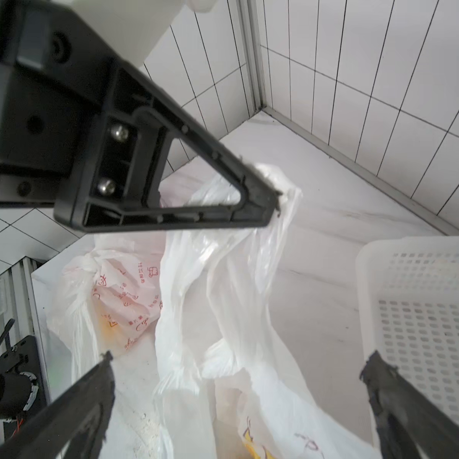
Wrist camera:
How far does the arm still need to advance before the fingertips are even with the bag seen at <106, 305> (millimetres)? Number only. 241
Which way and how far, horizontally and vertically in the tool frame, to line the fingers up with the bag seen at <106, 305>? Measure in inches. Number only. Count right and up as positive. (-8.1, -7.3)
